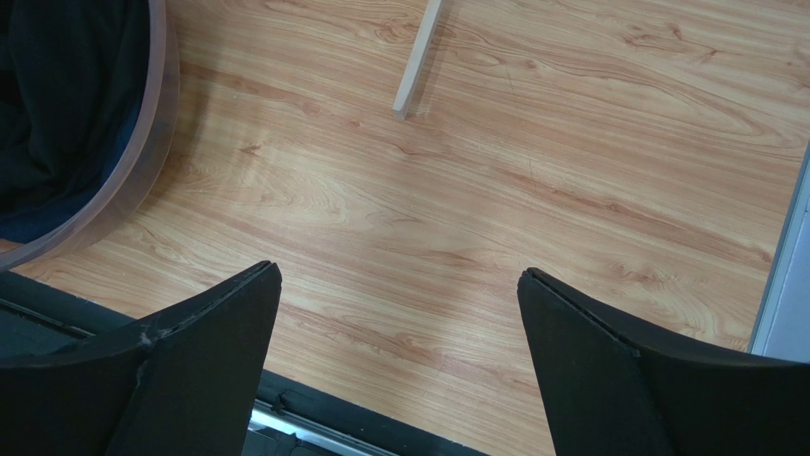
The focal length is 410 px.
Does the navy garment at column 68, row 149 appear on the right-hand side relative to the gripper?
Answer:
no
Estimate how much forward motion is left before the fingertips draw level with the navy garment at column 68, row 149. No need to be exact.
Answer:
That'd be 19 cm.
